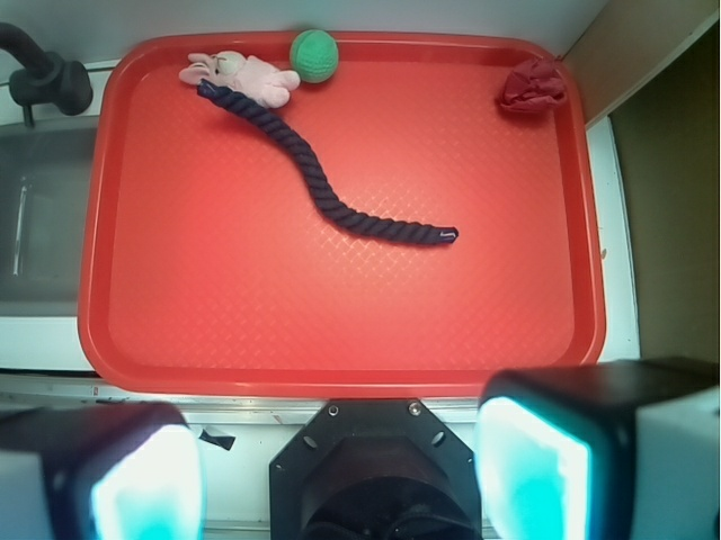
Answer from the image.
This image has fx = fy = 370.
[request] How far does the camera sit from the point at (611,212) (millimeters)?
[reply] 320
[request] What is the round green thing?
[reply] It is a small ball with a textured surface.
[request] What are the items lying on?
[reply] A red plastic tray
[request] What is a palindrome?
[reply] A palindrome is a word or phrase that reads the same forwards and backwards.
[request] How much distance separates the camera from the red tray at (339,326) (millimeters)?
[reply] 296
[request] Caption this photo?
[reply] A robot's view of a few small items, including a dark twisted rope, along the upper part of a tray.
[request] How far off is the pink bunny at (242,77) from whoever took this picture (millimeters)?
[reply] 287
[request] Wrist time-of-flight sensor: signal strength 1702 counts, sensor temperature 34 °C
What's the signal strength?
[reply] The signal strength reads 1702 counts.
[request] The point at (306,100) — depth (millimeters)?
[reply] 312
